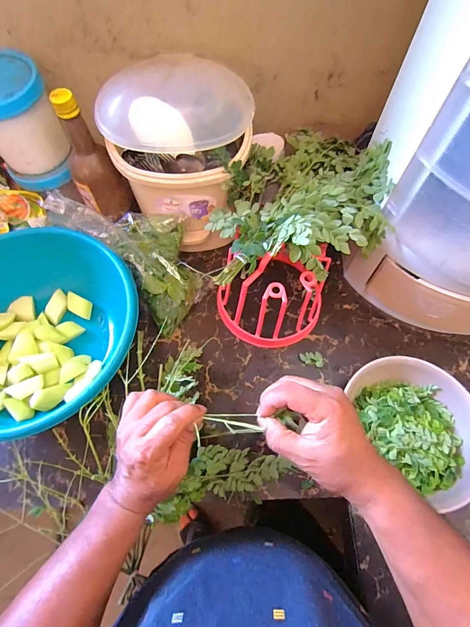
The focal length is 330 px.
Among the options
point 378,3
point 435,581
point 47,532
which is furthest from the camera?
point 378,3

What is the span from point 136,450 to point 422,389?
1.394 feet

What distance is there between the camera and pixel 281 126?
2.056 feet

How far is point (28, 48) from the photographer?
0.503 m

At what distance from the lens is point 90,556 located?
1.098 ft

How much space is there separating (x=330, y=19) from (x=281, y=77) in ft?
0.324

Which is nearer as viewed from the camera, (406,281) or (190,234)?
(406,281)

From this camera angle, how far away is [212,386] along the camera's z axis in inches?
21.21

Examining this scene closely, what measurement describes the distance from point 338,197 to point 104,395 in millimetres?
412

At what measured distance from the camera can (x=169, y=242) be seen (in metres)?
0.578

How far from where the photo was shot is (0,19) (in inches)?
18.62

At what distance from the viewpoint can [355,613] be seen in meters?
0.329

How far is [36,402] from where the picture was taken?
49.3cm

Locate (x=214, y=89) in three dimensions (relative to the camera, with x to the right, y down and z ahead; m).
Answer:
(-0.027, -0.296, 0.441)

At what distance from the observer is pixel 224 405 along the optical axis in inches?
20.73

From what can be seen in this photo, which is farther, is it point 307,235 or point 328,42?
point 328,42

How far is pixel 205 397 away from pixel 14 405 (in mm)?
280

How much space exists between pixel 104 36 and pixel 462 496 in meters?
0.806

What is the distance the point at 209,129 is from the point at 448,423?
538 millimetres

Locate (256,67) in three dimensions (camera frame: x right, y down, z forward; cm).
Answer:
(3.5, -40.0, 54.4)

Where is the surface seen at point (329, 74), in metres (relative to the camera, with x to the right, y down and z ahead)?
(0.154, -0.390, 0.546)

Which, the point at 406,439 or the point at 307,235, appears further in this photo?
the point at 406,439

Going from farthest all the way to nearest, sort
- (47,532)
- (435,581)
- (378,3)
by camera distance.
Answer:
(378,3), (47,532), (435,581)
